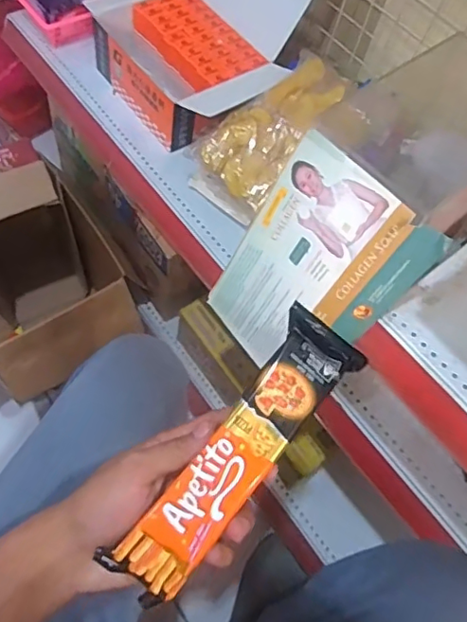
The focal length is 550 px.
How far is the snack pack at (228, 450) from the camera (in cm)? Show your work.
Endpoints: (331, 329), (129, 576)
Physical span ≈ 19.6 cm
Apparent span = √((331 − 129)² + (576 − 329)²) = 319 px
Distance = focal length × physical span / apparent span = 550 × 19.6 / 319 = 33.8 cm
